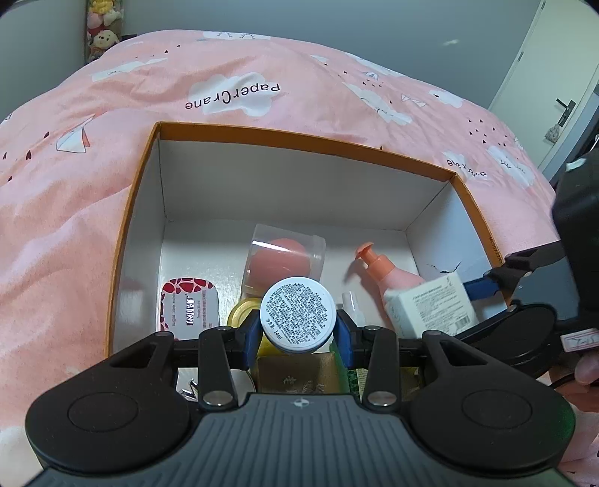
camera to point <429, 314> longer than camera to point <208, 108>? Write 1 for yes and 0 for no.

0

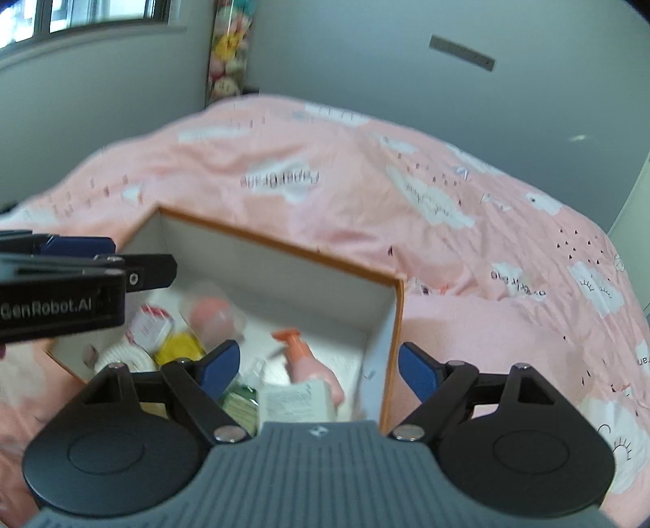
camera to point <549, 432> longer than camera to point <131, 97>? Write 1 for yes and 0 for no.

0

